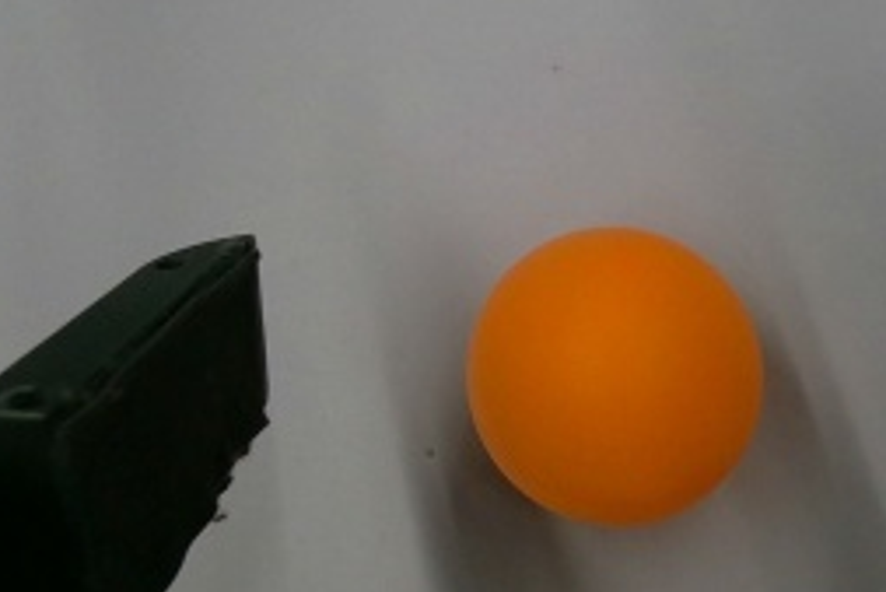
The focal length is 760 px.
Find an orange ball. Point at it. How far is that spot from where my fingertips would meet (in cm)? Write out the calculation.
Where the fingertips would meet: pixel (587, 257), depth: about 11.2 cm
Orange ball: pixel (618, 373), depth: about 8.9 cm
Ahead = object depth - fingertip depth = 8.9 - 11.2 = -2.3 cm
Right of the fingertips: about 0.2 cm
Down from the fingertips: about 1.2 cm
Total distance = sqrt(ahead^2 + right^2 + down^2) = sqrt((-2.3)^2 + 0.2^2 + 1.2^2) = 2.6 cm
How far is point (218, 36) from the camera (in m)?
0.154
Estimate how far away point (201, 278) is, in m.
0.076
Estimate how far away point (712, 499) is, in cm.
11.8
